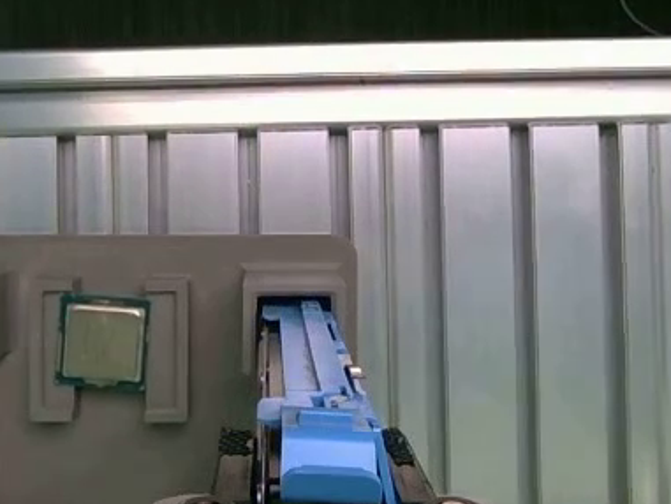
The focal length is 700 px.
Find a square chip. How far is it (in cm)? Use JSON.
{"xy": [104, 330], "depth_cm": 28.1}
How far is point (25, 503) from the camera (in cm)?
29.2
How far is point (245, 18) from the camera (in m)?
1.138
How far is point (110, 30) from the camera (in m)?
1.137
